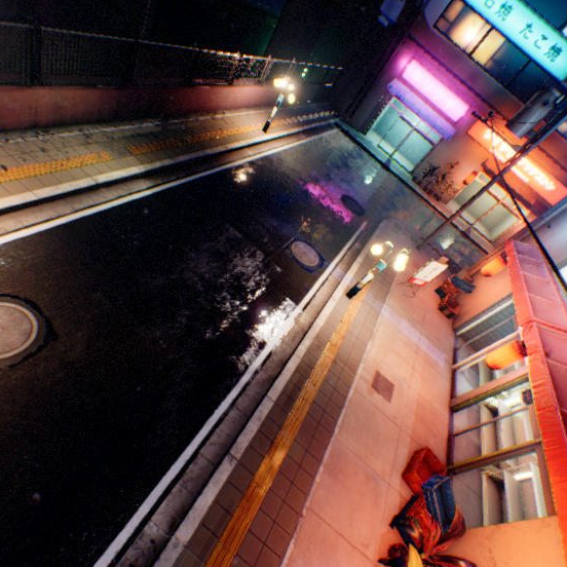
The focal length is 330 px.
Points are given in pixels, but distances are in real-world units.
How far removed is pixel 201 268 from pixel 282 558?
19.9ft

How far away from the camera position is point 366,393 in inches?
322

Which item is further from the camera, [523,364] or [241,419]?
[523,364]

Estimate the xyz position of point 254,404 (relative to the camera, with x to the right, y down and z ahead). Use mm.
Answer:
(-592, 2482, 6707)

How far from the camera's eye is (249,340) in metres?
7.67

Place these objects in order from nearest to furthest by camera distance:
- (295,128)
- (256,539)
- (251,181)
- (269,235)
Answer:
1. (256,539)
2. (269,235)
3. (251,181)
4. (295,128)

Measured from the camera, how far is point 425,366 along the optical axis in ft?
33.4

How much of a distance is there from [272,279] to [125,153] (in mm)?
5341

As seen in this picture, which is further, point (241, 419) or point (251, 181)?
point (251, 181)

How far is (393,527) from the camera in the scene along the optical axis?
249 inches

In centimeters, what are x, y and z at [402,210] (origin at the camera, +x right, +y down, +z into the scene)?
(679, -417, 1870)

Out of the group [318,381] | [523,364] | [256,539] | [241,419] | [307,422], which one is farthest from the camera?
[523,364]

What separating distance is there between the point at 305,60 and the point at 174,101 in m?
13.3

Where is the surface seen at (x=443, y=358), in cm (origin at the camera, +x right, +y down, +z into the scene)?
(542, 256, 1094)

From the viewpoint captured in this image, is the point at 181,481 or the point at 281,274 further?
the point at 281,274

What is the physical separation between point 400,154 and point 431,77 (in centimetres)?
616

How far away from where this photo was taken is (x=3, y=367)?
507 cm

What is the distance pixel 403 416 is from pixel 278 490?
4.12 meters

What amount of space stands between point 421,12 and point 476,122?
22.6ft

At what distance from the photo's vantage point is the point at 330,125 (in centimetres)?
2152

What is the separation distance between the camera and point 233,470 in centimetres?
554

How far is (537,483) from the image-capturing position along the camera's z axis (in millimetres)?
7238

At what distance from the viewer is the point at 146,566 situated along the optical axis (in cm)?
443
